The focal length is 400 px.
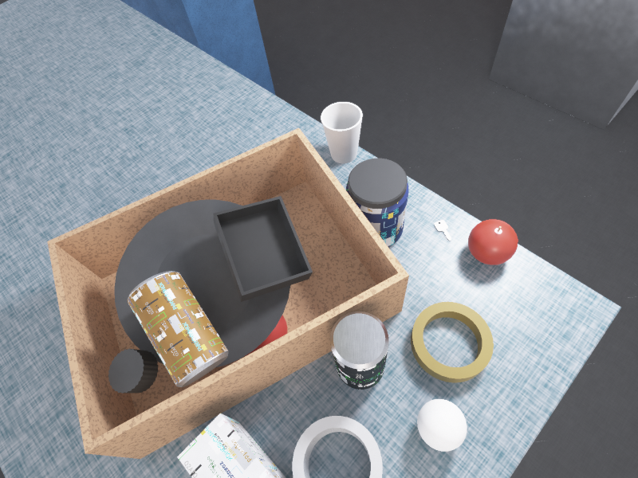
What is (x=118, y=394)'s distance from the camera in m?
0.525

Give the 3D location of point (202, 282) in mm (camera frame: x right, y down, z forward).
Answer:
(-155, 58, 536)

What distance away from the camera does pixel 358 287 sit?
0.609 metres

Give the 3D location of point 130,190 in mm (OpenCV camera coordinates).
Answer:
(-358, -93, 761)

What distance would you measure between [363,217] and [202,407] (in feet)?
1.018

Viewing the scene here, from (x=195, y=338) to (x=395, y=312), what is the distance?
279 millimetres

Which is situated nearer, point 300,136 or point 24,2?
point 300,136

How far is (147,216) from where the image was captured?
60.6cm

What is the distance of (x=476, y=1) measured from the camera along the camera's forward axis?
2.275 m

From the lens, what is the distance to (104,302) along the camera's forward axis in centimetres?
62.8

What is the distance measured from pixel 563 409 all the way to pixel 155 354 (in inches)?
47.20

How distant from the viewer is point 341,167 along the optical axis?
29.05 inches

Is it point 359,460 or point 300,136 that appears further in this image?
point 300,136

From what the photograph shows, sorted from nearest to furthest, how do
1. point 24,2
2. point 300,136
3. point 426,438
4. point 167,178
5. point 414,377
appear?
point 426,438 → point 414,377 → point 300,136 → point 167,178 → point 24,2

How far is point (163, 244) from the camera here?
54.6 cm

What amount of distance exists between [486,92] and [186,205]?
5.816ft

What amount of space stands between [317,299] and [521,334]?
11.36 inches

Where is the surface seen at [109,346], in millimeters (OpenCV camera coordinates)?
(-297, 152, 569)

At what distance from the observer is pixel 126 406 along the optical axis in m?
0.530

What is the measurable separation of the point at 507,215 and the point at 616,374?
0.621 meters

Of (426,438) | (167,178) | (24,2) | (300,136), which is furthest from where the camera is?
(24,2)

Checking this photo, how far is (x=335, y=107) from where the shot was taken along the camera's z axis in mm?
699

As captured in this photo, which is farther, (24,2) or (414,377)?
(24,2)
